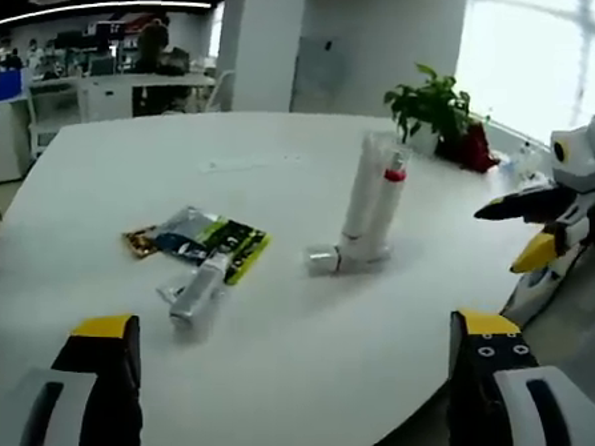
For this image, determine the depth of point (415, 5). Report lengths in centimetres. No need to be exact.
206 cm
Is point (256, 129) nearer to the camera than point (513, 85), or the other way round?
Point (256, 129)
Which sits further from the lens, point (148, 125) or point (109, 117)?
Point (109, 117)
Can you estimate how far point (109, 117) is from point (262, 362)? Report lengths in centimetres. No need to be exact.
236 cm
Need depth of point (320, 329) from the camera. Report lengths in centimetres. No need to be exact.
30 cm
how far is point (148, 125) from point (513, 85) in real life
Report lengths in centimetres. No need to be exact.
261 cm
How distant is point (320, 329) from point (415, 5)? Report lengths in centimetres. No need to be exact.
313 cm
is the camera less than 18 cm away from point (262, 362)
No
